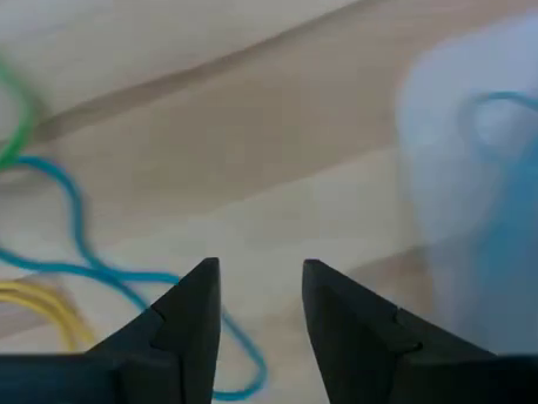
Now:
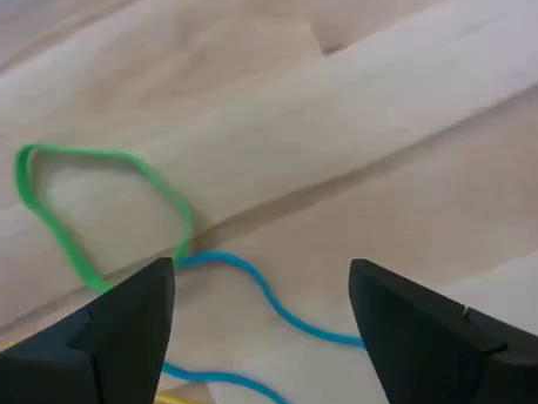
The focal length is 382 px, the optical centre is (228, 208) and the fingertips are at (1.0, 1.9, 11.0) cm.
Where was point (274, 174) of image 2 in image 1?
[118, 63]
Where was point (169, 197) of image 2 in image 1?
[5, 81]
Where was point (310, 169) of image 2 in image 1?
[158, 61]
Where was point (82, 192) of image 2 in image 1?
out of view
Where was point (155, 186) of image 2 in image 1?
out of view
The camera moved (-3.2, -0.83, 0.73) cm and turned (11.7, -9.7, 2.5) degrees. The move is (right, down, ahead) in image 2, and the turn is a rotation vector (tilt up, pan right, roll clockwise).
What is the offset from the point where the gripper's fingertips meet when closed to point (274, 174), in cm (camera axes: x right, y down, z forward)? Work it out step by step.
In image 1: (118, 63)
Lens distortion: small
Corrected for the turn = (118, 63) rotated by (-11.7, 9.7, -2.5) degrees = (185, 153)
Disparity in x = 185 - 274 = -89 px
Pixels from centre = 185 - 228 = -43 px
Depth = (focal length × move right - pixels from centre × move ahead) / disparity = (382 × (-3.2) - (-43) × 0.73) / (-89) = (-1222.4 - (-31.39)) / (-89) = -1191.01 / (-89) = 13.4 cm
Right of the camera = (x - centre x) × depth / focal length = (274 - 228) × 13.4 / 382 = 1.6 cm
Down from the camera = (y - centre y) × depth / focal length = (174 - 208) × 13.4 / 382 = -1.2 cm
From the fingertips = (right, down, depth) - fingertips = (1.6, -1.2, 13.4) - (1.0, 1.9, 11.0) = (0.6, -3.1, 2.4) cm
Would the fingertips close on that exact spot? no
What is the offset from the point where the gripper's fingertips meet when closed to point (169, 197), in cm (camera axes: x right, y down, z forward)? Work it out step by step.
In image 1: (5, 81)
Lens distortion: small
Corrected for the turn = (5, 81) rotated by (-11.7, 9.7, -2.5) degrees = (89, 177)
Disparity in x = 89 - 169 = -80 px
Pixels from centre = 89 - 228 = -139 px
Depth = (focal length × move right - pixels from centre × move ahead) / disparity = (382 × (-3.2) - (-139) × 0.73) / (-80) = (-1222.4 - (-101.47)) / (-80) = -1120.93 / (-80) = 14.0 cm
Right of the camera = (x - centre x) × depth / focal length = (169 - 228) × 14.0 / 382 = -2.2 cm
Down from the camera = (y - centre y) × depth / focal length = (197 - 208) × 14.0 / 382 = -0.4 cm
From the fingertips = (right, down, depth) - fingertips = (-2.2, -0.4, 14.0) - (1.0, 1.9, 11.0) = (-3.2, -2.3, 3.0) cm
Would the fingertips close on that exact spot? no
